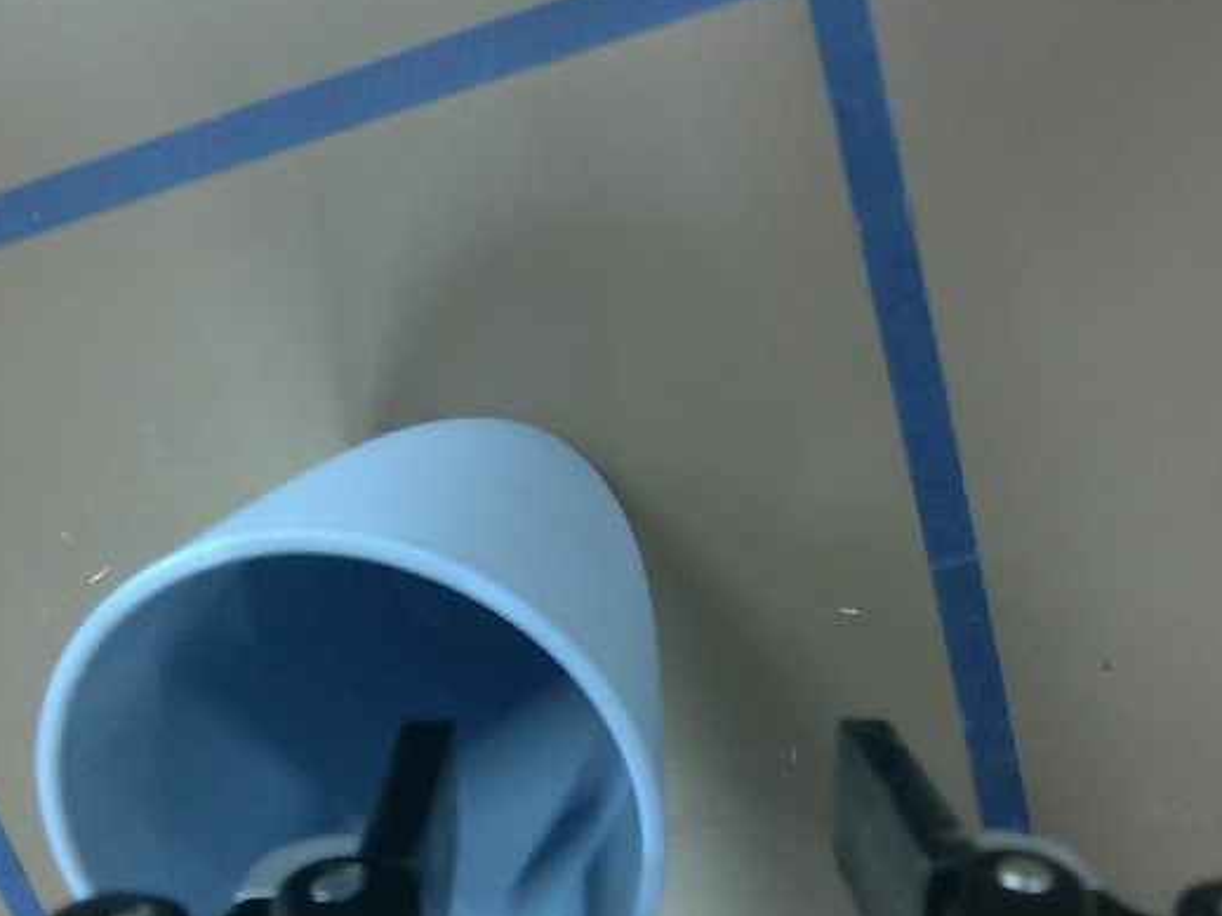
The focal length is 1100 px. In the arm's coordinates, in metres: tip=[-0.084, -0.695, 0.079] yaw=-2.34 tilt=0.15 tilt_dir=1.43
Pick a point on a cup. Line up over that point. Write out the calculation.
Cup: pixel (448, 573)
Where the gripper would land: (649, 776)
Gap right in the picture ≈ -0.021 m
Gap up in the picture ≈ 0.041 m
Picture right, in the arm's axes = (cos(yaw), sin(yaw)) = (cos(-2.34), sin(-2.34)) = (-0.696, -0.718)
Picture up, in the arm's axes = (-sin(yaw), cos(yaw)) = (0.718, -0.696)
Move = gap right * picture right + gap up * picture up = -0.021 * (-0.696, -0.718) + 0.041 * (0.718, -0.696) = (0.044, -0.013) m
New position = tip + move = (-0.084, -0.695) + (0.044, -0.013) = (-0.040, -0.708) m
Distance to move = sqrt(0.044^2 + (-0.013)^2) = 0.046 m
Lined up before moving (within 0.02 m)? 0.046 >= 0.02, so no
